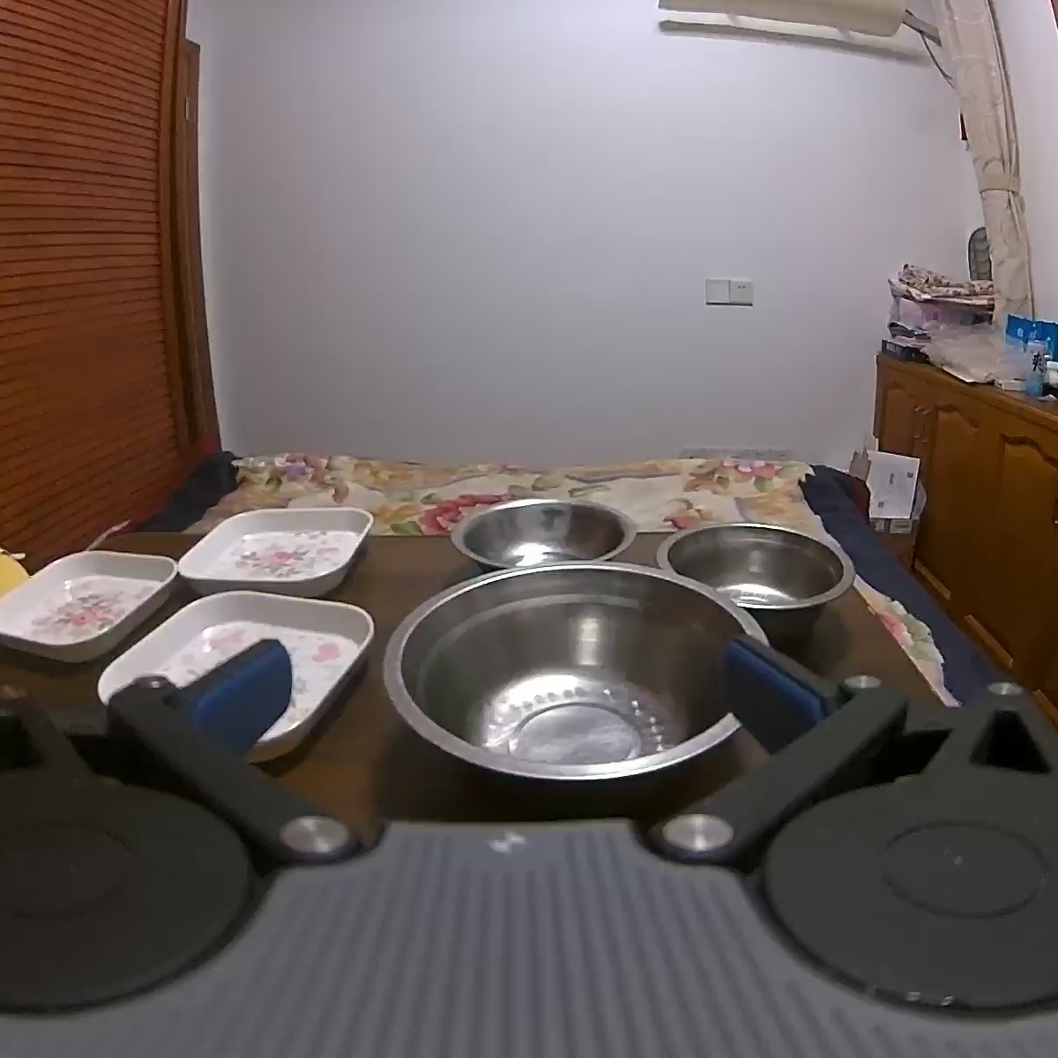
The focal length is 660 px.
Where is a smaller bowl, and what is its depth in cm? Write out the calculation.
Pixel: (518, 534)
Edge pixels: (452, 539), (633, 524)
Size in pixels = sqrt((633 - 452)^2 + (539 - 524)^2) = 182 px
True size: about 13.0 cm
Depth = focal length * true size / size in pixels = 660 * 13.0 / 182 = 47.1 cm
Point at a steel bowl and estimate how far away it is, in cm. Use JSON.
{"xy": [548, 669], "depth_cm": 34.2}
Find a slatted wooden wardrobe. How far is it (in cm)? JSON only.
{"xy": [0, 284], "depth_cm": 79.2}
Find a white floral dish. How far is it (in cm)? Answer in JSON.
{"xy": [83, 602], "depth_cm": 41.9}
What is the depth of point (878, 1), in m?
1.474
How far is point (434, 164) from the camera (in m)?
2.037
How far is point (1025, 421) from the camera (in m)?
1.181
